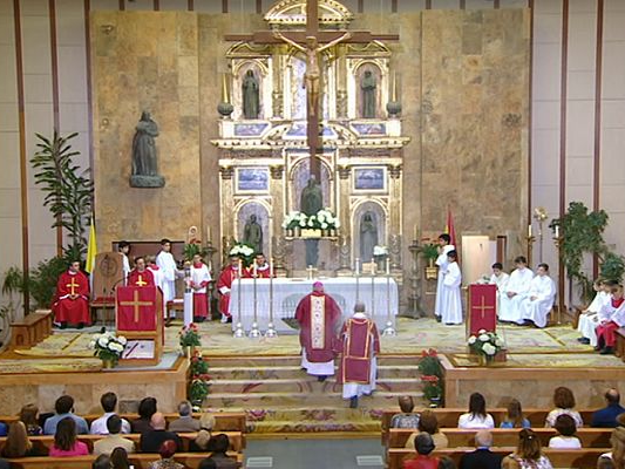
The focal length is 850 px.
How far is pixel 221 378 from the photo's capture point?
12.3m

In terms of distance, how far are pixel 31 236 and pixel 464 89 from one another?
29.6 ft

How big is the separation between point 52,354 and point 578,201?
10474 mm

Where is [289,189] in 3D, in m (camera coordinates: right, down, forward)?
(-0.46, -0.88, 16.50)

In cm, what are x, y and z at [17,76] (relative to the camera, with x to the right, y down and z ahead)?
(-579, -309, 1657)

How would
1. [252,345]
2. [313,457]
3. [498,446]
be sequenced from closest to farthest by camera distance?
1. [498,446]
2. [313,457]
3. [252,345]

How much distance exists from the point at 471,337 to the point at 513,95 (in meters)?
6.22

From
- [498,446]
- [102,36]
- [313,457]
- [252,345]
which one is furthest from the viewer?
[102,36]

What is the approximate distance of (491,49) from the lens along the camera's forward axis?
16411 mm

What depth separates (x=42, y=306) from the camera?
16149 millimetres

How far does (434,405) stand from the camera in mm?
11729

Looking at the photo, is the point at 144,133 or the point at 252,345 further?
the point at 144,133

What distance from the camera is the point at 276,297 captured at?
47.6 ft

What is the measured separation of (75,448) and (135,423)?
0.87 metres

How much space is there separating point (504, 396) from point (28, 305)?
32.2ft

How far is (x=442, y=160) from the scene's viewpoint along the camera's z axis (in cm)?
1660

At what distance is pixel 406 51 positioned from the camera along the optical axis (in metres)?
16.6

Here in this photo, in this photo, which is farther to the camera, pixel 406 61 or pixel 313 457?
pixel 406 61

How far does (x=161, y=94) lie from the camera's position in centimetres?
1639

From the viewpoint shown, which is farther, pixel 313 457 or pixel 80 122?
pixel 80 122

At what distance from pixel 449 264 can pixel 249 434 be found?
18.6 feet

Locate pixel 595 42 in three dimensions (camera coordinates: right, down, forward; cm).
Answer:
(560, -380, 1676)

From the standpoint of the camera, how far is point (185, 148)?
1647 centimetres
